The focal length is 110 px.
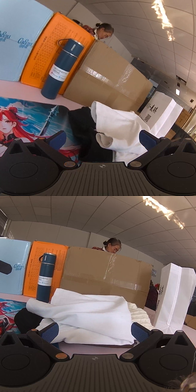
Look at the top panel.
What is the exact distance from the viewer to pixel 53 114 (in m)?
0.31

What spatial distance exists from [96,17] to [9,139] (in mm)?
4582

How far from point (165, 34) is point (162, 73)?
3.15 meters

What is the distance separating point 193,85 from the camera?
3162 mm

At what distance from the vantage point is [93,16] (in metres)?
3.42

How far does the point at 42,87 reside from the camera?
404 mm

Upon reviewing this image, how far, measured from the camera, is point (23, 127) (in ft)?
0.64

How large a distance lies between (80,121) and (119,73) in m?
0.29

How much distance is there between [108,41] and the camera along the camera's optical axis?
449.4 cm

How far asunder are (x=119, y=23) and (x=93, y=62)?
3667 mm

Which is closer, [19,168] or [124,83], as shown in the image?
[19,168]

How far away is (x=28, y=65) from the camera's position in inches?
12.97

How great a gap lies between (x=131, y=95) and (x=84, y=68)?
0.29m

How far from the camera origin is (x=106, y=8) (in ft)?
8.43

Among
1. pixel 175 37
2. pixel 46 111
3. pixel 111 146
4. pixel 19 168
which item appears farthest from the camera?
pixel 175 37

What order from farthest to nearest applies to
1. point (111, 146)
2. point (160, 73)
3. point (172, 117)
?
1. point (160, 73)
2. point (172, 117)
3. point (111, 146)

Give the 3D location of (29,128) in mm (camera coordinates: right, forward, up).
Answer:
(-150, 207, -63)

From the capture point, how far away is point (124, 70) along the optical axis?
495 millimetres

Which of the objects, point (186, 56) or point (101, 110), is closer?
point (101, 110)

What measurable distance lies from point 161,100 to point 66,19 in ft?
1.90

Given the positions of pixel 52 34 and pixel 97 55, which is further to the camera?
pixel 97 55

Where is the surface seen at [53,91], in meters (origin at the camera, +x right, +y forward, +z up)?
(-0.157, 0.372, 0.026)

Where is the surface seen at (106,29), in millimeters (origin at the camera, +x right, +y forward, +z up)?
(92, 1183, 839)
